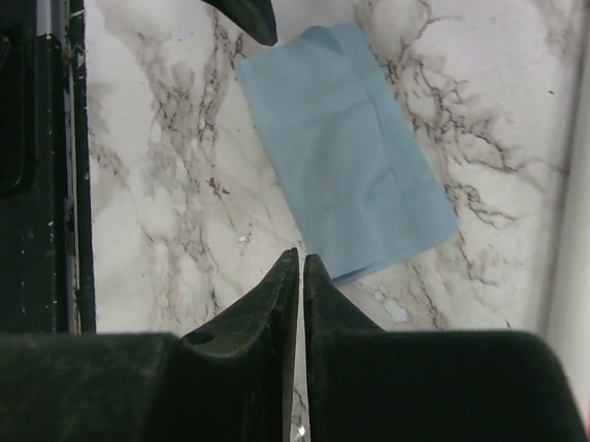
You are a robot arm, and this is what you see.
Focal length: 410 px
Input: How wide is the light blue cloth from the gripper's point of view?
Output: 2.9 inches.
